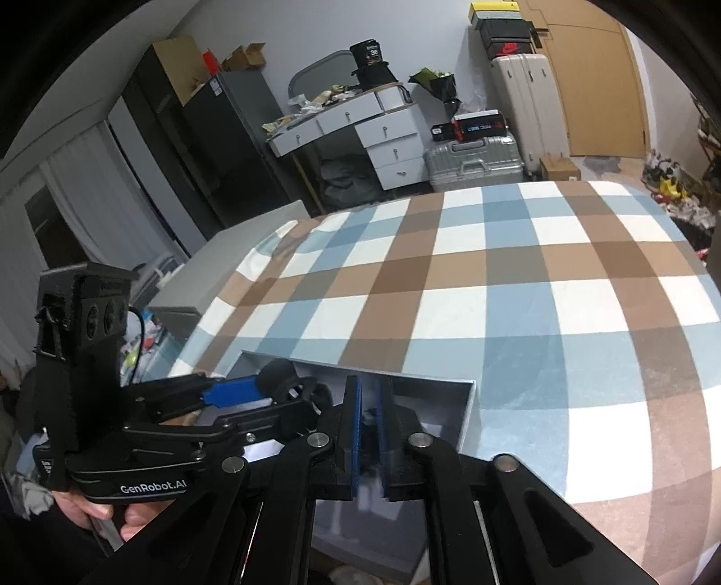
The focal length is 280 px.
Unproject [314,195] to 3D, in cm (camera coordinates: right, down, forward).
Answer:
(-39.1, -87.2, 190.4)

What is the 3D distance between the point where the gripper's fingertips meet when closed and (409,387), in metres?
0.024

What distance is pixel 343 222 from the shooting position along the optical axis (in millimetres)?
500

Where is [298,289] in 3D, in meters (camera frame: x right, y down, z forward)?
(-0.097, -0.033, 0.382)

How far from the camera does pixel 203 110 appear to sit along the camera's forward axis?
1.346 meters

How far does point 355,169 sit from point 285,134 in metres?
0.547

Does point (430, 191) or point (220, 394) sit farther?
point (430, 191)

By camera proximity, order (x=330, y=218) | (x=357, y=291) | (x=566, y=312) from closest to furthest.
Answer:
1. (x=566, y=312)
2. (x=357, y=291)
3. (x=330, y=218)

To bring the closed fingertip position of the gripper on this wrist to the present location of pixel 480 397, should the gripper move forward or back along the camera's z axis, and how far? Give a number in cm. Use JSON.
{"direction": "forward", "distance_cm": 4.5}

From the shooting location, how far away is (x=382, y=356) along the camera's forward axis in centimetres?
23.7

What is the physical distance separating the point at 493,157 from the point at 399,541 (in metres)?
1.367

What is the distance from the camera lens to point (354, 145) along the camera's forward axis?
5.841ft

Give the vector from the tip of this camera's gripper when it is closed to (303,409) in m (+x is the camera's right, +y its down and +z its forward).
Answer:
(-0.036, 0.016, 0.012)

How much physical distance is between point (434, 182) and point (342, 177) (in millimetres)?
779

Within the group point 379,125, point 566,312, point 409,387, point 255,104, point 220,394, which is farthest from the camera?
point 255,104

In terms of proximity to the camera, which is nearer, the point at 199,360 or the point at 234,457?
the point at 234,457

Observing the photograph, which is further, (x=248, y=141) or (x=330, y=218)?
(x=248, y=141)

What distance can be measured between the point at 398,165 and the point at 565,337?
1573mm

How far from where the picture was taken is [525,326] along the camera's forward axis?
0.648 feet

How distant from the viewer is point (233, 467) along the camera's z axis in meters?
0.062

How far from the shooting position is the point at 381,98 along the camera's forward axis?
1.186 meters

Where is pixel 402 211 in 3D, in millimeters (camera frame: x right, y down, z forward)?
(58, -168, 439)

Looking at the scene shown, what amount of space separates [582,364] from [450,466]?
157mm

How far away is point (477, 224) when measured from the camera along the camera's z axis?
0.328 meters

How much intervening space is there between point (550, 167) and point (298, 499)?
143.4cm

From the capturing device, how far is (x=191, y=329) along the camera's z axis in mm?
497

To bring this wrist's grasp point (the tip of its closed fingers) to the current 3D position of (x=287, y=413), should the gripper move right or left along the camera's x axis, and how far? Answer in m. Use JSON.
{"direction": "left", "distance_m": 0.043}
